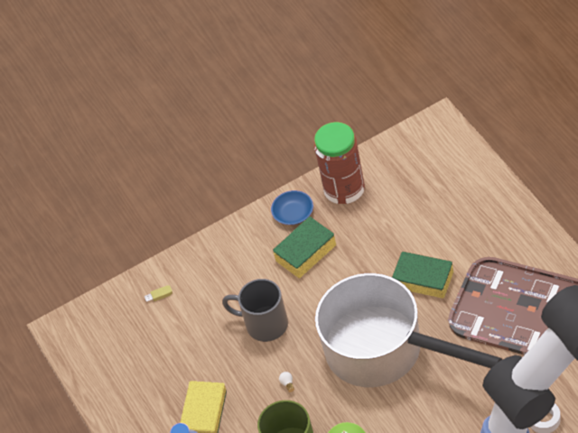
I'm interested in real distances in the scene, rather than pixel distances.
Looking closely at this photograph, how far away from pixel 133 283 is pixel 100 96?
125.0 centimetres

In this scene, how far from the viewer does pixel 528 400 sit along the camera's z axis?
2.52m

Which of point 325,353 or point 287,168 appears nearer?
point 325,353

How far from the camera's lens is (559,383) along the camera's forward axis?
3027 millimetres

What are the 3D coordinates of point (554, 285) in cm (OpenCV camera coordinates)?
(45.5, 11.9, 314.3)

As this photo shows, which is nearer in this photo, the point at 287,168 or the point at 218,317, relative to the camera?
the point at 218,317

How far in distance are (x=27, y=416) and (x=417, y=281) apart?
113.8cm

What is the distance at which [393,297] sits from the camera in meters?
3.13

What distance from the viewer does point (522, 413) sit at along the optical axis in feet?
8.29

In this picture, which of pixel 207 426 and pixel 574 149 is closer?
pixel 207 426

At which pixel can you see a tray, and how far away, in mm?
(504, 303), 3135 mm

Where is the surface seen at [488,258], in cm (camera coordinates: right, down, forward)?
(34.7, 7.3, 318.7)

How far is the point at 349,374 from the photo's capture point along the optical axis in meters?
3.06

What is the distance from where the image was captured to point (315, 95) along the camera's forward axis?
4349mm

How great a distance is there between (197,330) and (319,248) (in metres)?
0.26

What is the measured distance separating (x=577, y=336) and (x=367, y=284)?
727 mm

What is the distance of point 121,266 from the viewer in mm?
4125

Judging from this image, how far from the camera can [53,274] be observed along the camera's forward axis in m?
4.14
